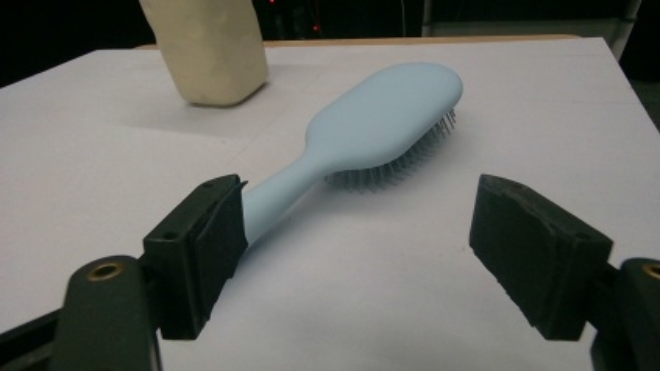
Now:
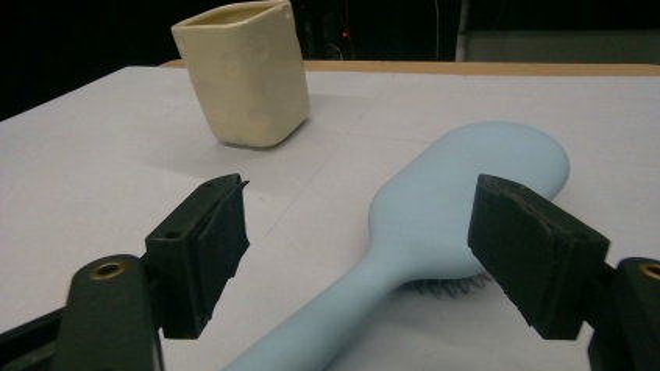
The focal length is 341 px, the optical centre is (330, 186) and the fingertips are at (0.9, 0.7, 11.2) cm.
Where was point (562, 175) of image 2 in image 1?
[456, 95]
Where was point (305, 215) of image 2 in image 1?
[260, 150]
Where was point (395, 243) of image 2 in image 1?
[323, 145]
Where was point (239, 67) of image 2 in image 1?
[201, 29]
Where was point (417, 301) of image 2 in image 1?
[345, 197]
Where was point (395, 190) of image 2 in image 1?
[328, 113]
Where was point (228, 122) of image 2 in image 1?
[194, 82]
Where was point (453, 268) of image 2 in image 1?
[366, 159]
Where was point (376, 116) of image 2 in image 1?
[328, 78]
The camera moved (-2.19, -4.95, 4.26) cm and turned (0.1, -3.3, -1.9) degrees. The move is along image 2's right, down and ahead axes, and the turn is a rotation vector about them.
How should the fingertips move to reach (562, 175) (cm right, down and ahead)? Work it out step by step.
In image 1: (456, 95)
Lens distortion: small
With the camera's turn undone = (456, 95) rotated by (-0.1, 3.3, 1.9) degrees = (482, 98)
Disparity in x = 482 - 562 = -80 px
Pixels from centre = 482 - 330 = 152 px
Depth = (focal length × move right - pixels from centre × move ahead) / disparity = (341 × (-2.19) - 152 × 4.26) / (-80) = (-746.79 - 647.52) / (-80) = -1394.31 / (-80) = 17.4 cm
Right of the camera ≈ 12.0 cm
Down from the camera ≈ -0.6 cm
From the fingertips = (right, down, depth) - fingertips = (12.0, -0.6, 17.4) - (0.9, 0.7, 11.2) = (11.1, -1.3, 6.2) cm
Is that point where the fingertips would close? no
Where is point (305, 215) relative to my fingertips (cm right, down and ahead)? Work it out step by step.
In image 1: (260, 150)
Lens distortion: small
With the camera's turn undone = (260, 150) rotated by (-0.1, 3.3, 1.9) degrees = (281, 149)
Disparity in y = 149 - 215 = -66 px
Pixels from centre = 149 - 186 = -37 px
Depth = (focal length × move down - pixels from centre × move ahead) / disparity = (341 × (-4.95) - (-37) × 4.26) / (-66) = (-1687.95 - (-157.62)) / (-66) = -1530.33 / (-66) = 23.2 cm
Right of the camera = (x - centre x) × depth / focal length = (305 - 330) × 23.2 / 341 = -1.7 cm
Down from the camera = (y - centre y) × depth / focal length = (215 - 186) × 23.2 / 341 = 2.0 cm
From the fingertips = (right, down, depth) - fingertips = (-1.7, 2.0, 23.2) - (0.9, 0.7, 11.2) = (-2.6, 1.3, 12.0) cm
Is that point where the fingertips would close? no
